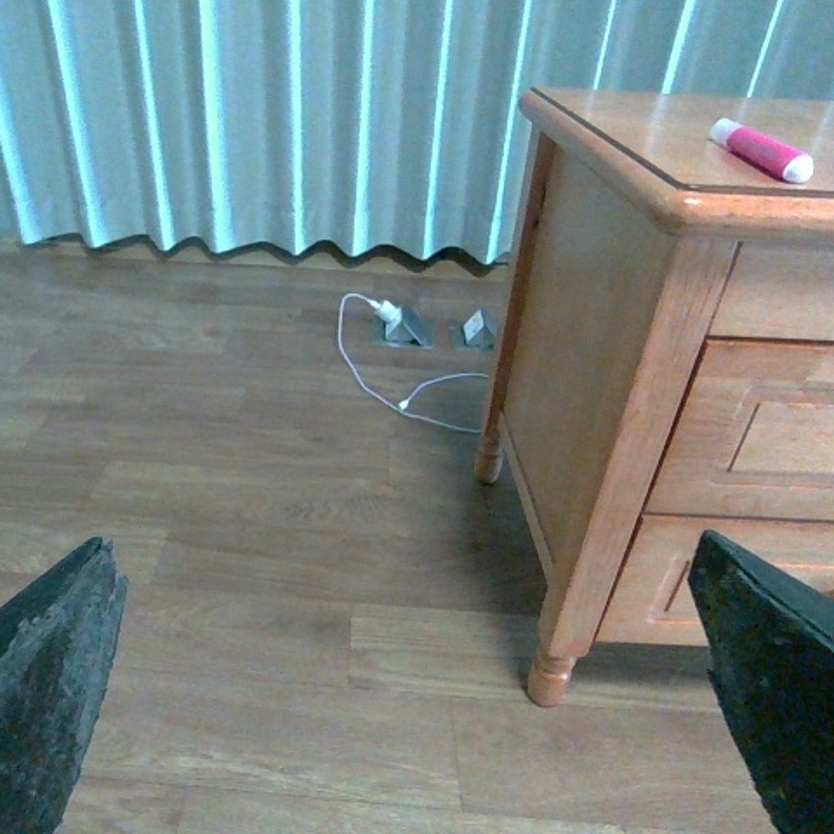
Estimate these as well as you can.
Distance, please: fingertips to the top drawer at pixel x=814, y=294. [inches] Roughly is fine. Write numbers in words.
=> eighteen inches
